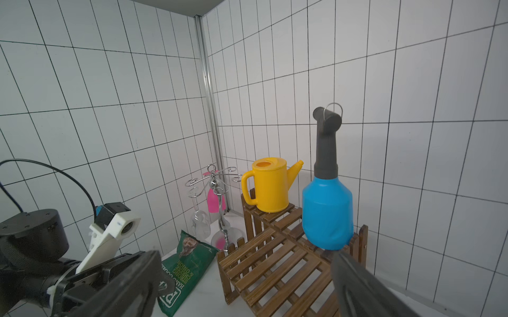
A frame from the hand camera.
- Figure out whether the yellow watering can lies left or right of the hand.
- Right.
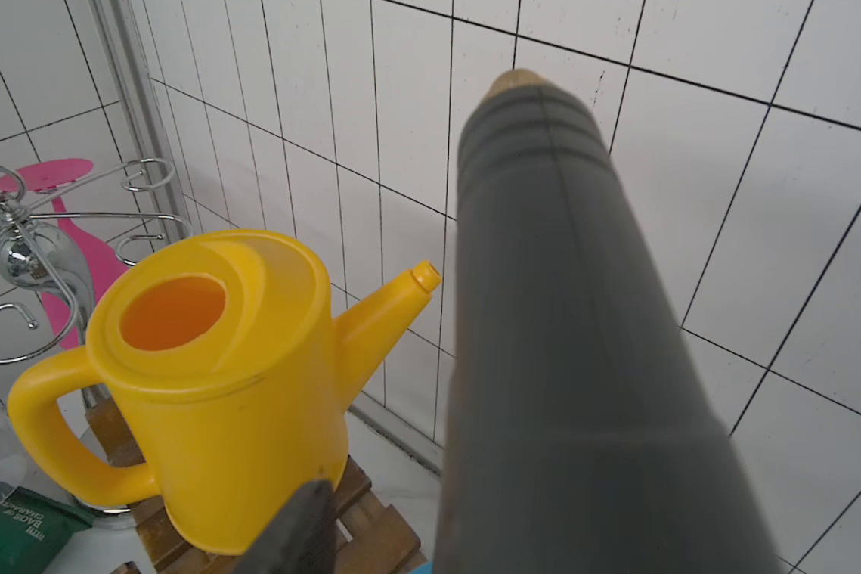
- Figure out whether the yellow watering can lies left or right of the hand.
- Left.
